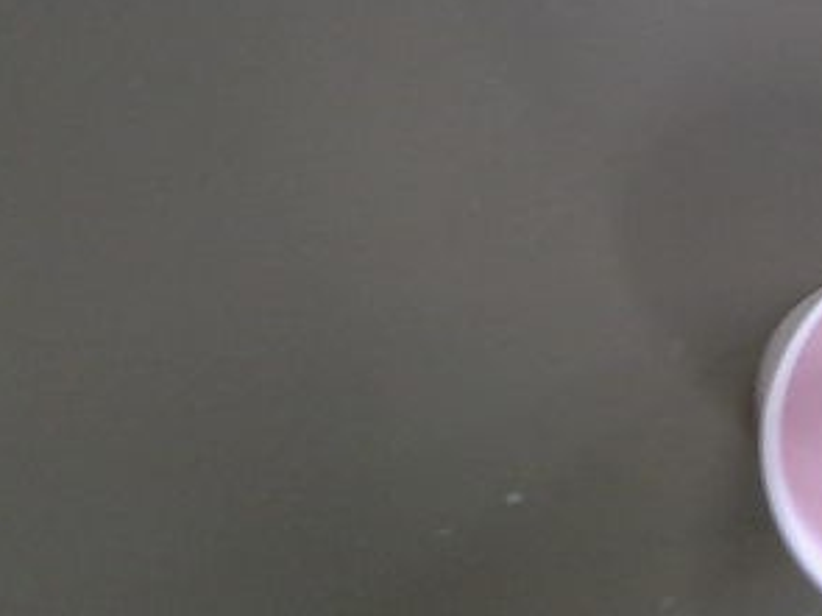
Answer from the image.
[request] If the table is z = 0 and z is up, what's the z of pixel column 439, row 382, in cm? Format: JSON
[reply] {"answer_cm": 0.0}
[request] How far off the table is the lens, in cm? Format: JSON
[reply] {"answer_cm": 33.1}
